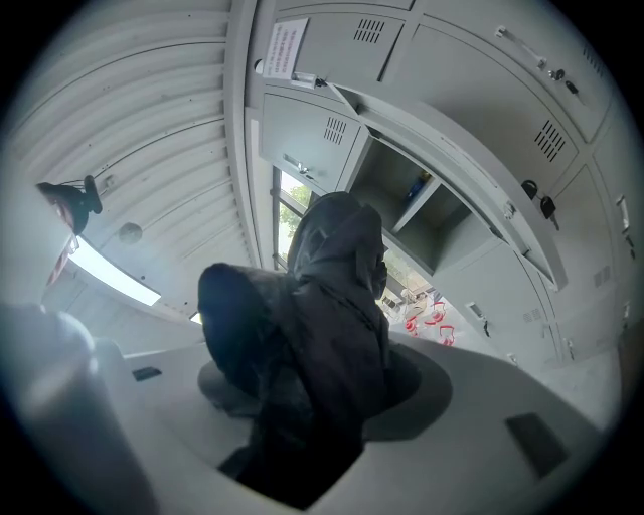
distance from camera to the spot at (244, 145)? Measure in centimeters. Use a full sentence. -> Seen from the camera, the spot at (244, 145) lies at a depth of 122 centimeters.
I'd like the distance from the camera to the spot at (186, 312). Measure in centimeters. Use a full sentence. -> The spot at (186, 312) appears at a camera distance of 230 centimeters.
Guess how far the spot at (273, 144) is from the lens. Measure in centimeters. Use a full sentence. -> From where the picture was taken, the spot at (273, 144) is about 53 centimeters away.
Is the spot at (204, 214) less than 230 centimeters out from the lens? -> yep
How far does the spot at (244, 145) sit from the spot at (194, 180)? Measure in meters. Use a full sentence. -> A string stretched from the spot at (194, 180) to the spot at (244, 145) would measure 0.64 meters.
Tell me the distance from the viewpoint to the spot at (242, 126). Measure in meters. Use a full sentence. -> The spot at (242, 126) appears at a camera distance of 1.05 meters.
